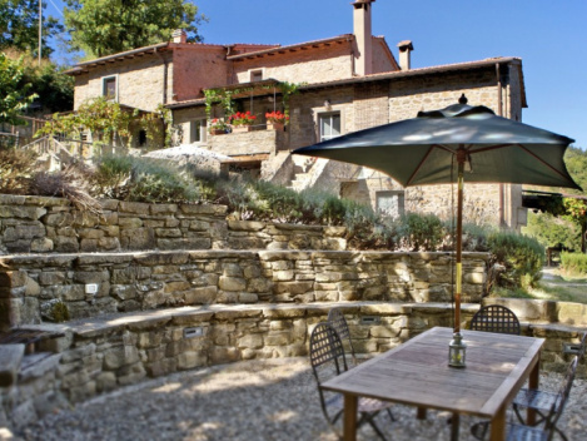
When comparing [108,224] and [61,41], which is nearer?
[108,224]

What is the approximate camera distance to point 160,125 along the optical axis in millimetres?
19360

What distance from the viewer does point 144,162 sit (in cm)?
711

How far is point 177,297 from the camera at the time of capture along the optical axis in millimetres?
5571

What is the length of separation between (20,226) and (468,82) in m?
11.9

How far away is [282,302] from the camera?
6.18m

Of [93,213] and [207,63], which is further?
[207,63]

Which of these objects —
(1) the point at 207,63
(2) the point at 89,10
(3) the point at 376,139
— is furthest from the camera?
(2) the point at 89,10

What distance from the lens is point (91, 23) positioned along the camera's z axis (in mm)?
24284

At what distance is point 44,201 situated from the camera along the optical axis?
5.44 meters

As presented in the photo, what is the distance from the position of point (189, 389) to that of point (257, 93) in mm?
13417

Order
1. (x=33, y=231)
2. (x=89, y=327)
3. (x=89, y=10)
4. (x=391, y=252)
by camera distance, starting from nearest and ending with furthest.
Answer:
1. (x=89, y=327)
2. (x=33, y=231)
3. (x=391, y=252)
4. (x=89, y=10)

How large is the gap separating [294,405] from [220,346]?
1417mm

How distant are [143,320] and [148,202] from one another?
89.3 inches

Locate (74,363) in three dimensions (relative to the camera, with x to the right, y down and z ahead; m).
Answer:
(-1.73, 1.13, 3.99)

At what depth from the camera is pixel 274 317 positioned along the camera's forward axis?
18.3 feet

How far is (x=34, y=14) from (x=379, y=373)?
3279 centimetres

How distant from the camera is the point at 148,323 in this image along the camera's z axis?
4.67 metres

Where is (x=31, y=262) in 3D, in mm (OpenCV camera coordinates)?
(-2286, 367, 4432)

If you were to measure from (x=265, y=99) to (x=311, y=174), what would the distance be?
17.8ft

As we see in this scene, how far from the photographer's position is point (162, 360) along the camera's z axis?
15.8ft

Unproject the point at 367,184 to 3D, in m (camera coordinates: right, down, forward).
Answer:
(2.13, -1.02, 14.17)

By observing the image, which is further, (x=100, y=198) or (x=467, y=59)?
(x=467, y=59)
